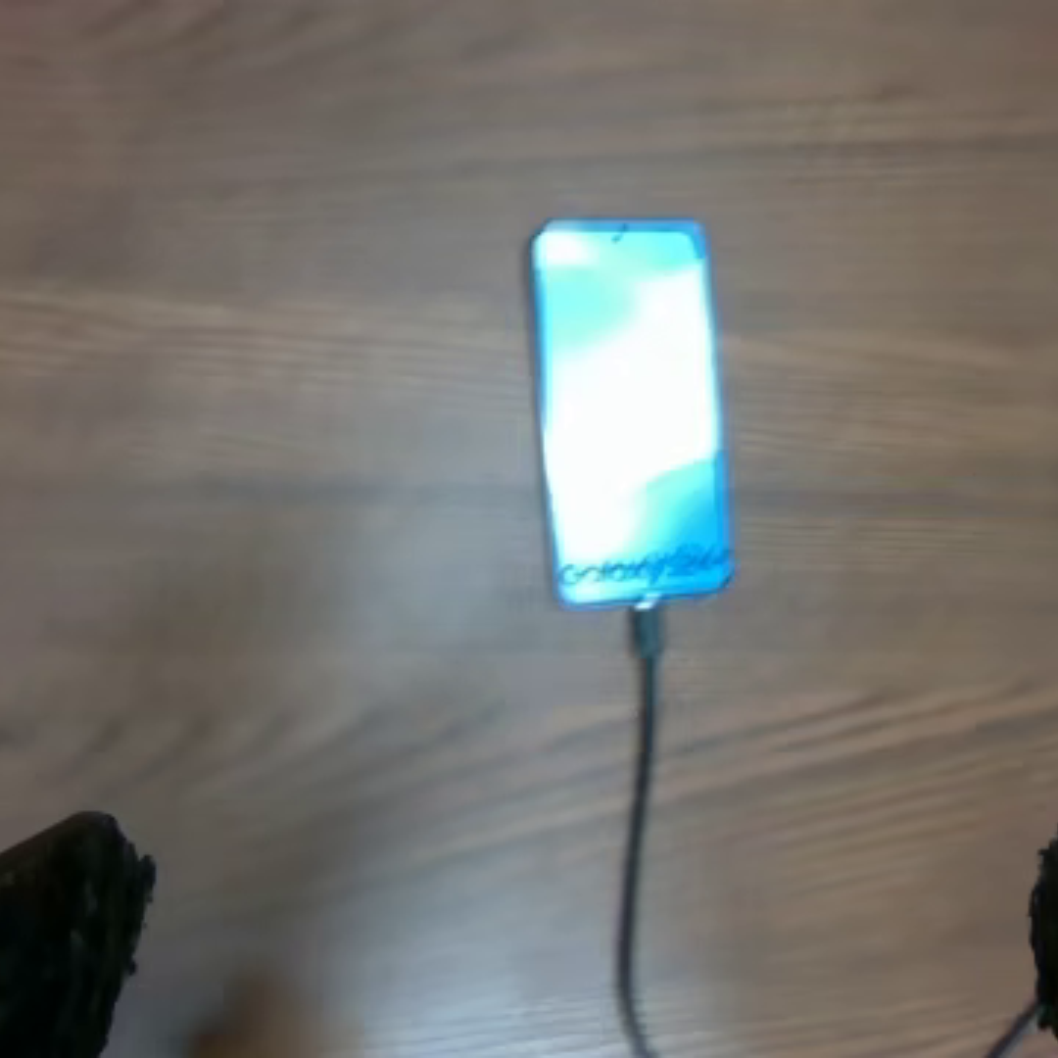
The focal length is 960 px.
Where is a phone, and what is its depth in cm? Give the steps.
Pixel: (636, 468)
Endpoints: (614, 222), (646, 603)
Apparent size = sqrt((646 - 614)**2 + (603 - 222)**2) = 382 px
True size ~ 16.0 cm
Distance = focal length * true size / apparent size = 960 * 16.0 / 382 = 40.2 cm
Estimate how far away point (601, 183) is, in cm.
40.9
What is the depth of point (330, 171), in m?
0.38
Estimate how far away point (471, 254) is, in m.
0.39
